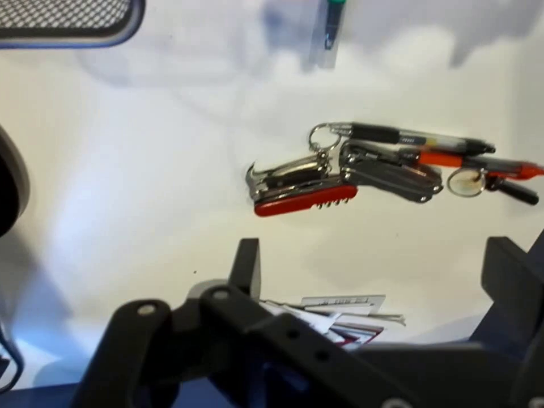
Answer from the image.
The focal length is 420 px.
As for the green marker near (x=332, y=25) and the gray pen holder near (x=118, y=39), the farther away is the green marker.
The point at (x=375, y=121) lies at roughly thirty-one centimetres from the camera.
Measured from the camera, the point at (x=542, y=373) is seven centimetres away.
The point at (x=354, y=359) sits eight centimetres from the camera.
